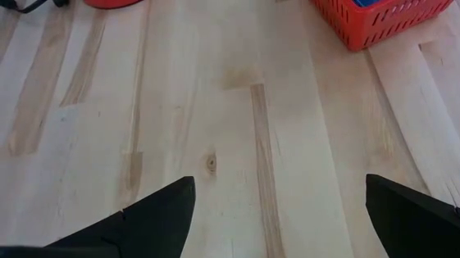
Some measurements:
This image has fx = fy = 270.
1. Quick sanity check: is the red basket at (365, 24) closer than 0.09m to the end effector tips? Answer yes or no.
No.
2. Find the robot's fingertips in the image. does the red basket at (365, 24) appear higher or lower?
Higher.
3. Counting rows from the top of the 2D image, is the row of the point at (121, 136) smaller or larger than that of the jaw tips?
Smaller.
